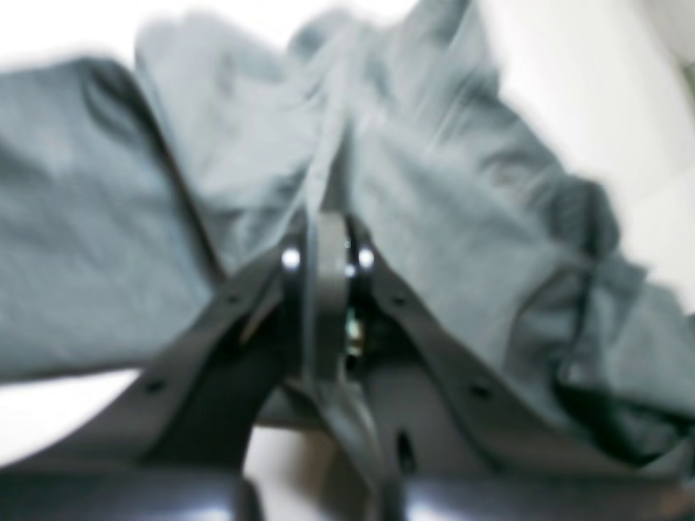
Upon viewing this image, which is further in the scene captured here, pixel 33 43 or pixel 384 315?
pixel 33 43

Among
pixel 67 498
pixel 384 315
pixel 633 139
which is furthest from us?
pixel 633 139

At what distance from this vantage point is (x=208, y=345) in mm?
69

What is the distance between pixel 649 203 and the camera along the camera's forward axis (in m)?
0.350

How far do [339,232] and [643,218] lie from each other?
0.338 metres

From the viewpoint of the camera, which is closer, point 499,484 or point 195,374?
point 499,484

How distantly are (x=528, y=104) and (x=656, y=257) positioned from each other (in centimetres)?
15.8

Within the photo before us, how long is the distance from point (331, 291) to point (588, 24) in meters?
0.467

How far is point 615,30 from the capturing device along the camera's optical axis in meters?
0.437

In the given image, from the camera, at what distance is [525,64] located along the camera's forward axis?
13.13 inches

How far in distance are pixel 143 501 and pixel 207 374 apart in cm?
3.0

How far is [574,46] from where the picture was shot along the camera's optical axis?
381mm

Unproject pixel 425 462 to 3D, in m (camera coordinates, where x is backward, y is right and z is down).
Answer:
(-0.067, 0.013, 0.034)

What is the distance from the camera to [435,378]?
6.6 centimetres

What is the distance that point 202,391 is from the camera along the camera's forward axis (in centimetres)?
6.3

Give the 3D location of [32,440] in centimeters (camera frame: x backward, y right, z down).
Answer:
(-12.0, -10.4, 6.0)

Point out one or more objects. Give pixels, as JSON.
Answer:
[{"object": "t-shirt", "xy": [27, 218]}]

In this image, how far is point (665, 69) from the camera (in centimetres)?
46.5
